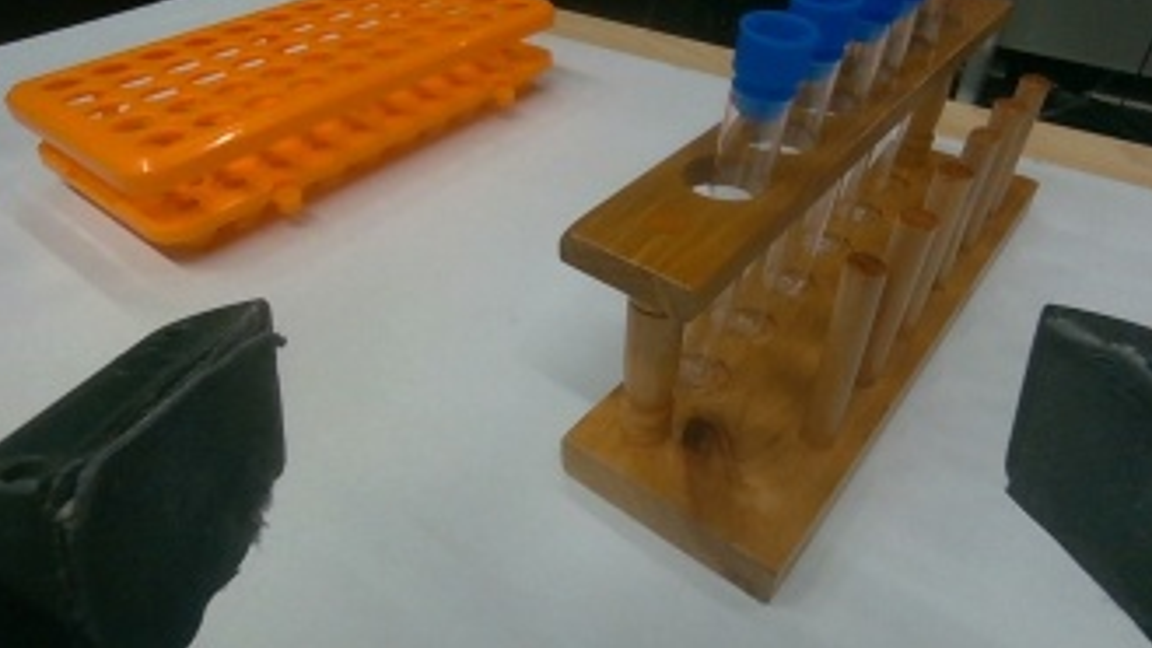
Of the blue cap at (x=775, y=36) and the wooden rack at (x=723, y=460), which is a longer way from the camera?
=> The wooden rack.
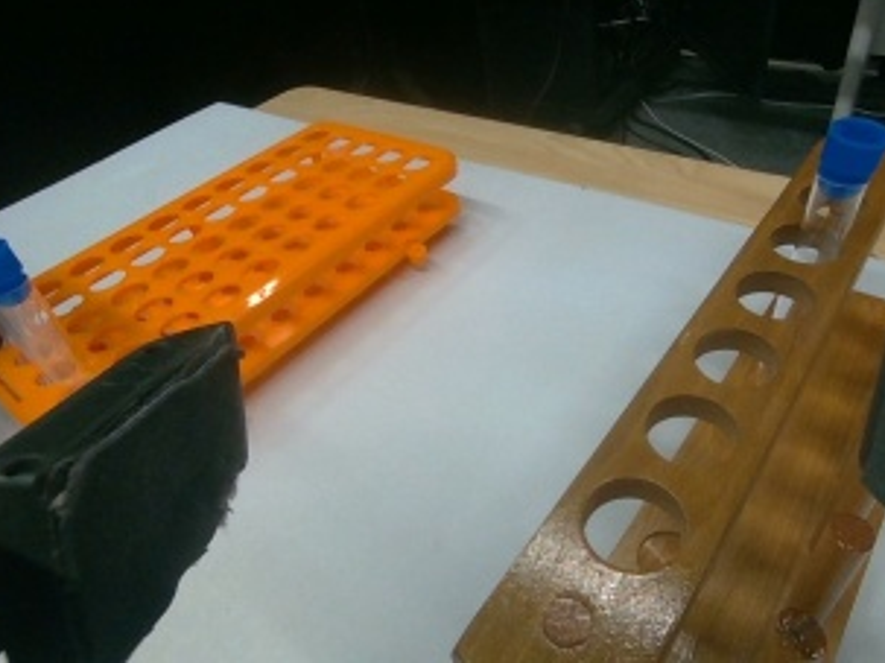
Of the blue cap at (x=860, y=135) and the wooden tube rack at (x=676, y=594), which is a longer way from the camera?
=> The blue cap.
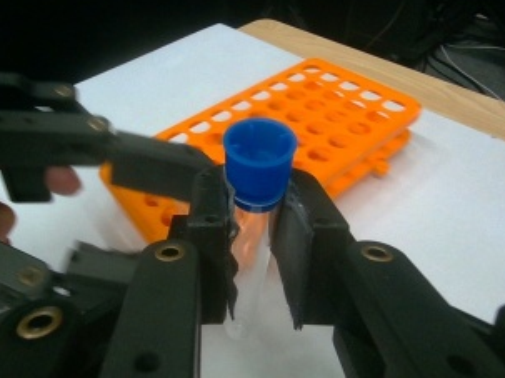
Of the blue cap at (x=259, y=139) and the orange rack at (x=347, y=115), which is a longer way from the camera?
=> The orange rack.
